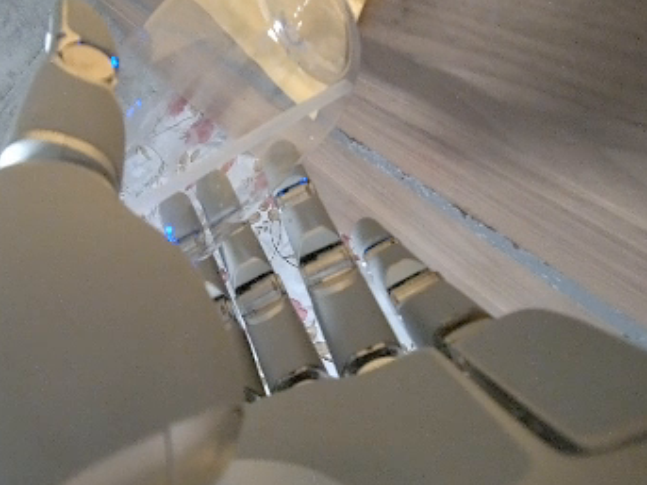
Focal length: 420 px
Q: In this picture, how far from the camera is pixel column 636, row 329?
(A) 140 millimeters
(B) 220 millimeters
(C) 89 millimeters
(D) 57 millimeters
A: B
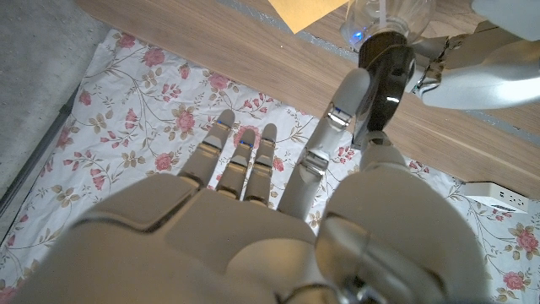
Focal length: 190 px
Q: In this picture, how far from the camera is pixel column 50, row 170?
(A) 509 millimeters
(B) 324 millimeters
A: A
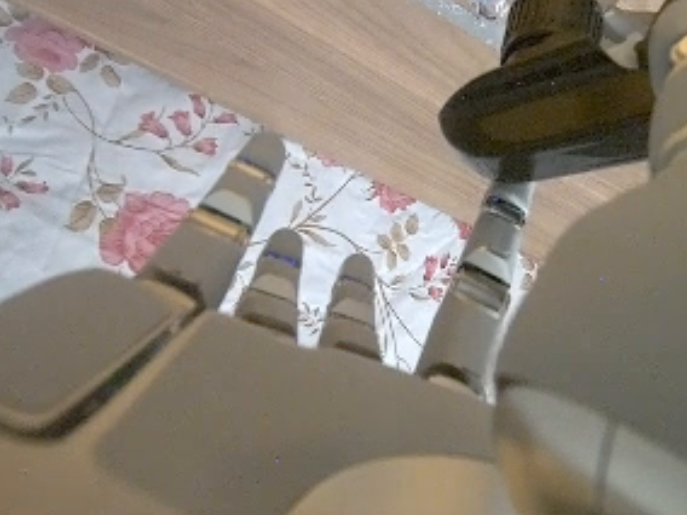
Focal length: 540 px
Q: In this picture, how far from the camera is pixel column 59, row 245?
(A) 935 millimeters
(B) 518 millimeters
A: B
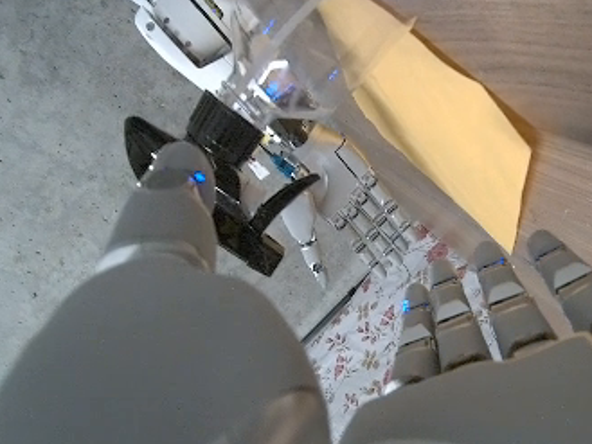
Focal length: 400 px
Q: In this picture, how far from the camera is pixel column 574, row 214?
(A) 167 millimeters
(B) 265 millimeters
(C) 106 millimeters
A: B
